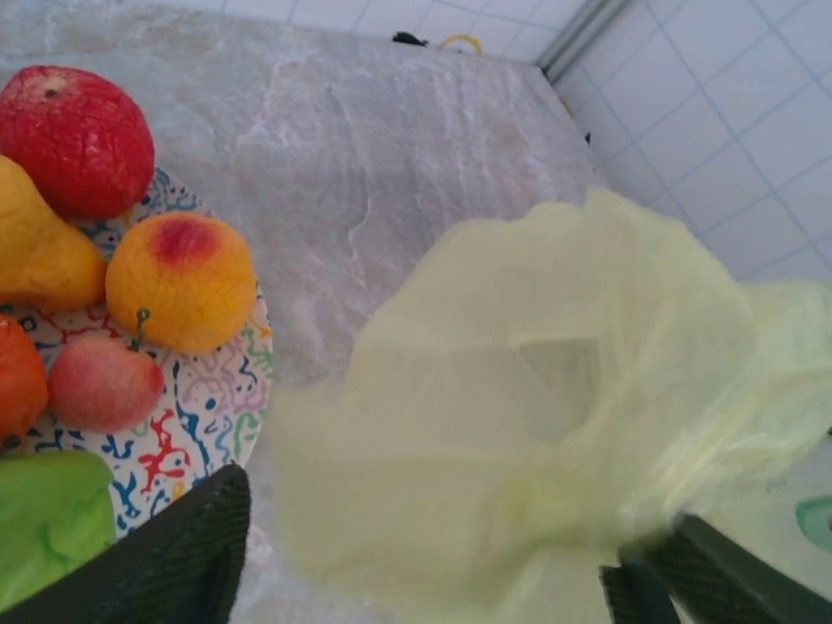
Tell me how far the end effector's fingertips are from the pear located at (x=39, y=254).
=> 19.4 centimeters
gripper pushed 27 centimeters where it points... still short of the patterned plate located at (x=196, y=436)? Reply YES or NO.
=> NO
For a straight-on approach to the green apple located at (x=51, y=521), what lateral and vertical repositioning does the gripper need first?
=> left 10.9 centimeters, down 5.0 centimeters
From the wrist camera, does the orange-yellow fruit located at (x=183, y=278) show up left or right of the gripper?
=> left
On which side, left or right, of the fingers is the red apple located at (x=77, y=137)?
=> left
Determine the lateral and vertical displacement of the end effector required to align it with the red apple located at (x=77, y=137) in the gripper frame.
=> left 14.7 centimeters, up 4.1 centimeters
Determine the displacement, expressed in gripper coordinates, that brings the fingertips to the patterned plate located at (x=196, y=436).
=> left 10.6 centimeters, down 9.0 centimeters, forward 11.8 centimeters
